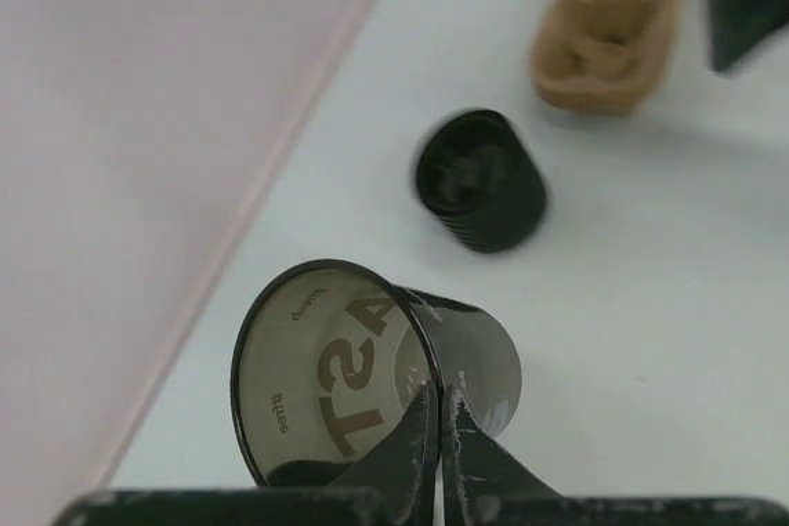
**If an editor dragged the two together until they overlapped, respecting occlusion by depth, which of the black lid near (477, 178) or the cup would stay fully visible?**
the cup

**From the viewpoint of someone looking back toward the camera, is the black lid right of the cup?**
no

**Name the side of the cup where the black lid isn't, left or right.**
left

**Ranking the objects by how close they appear to the image's bottom edge, closest first, does the black lid rank above the cup?**
no

**Sliding a ruler held flat across the picture from its top edge downward, which of the cup or the black lid does the ruler reach first?**
the black lid

